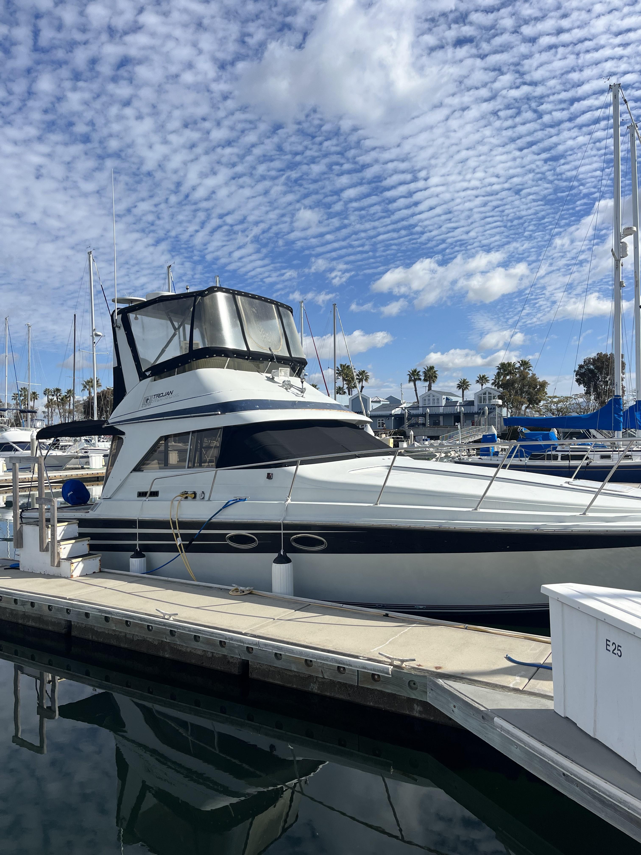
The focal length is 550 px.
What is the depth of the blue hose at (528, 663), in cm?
432.0
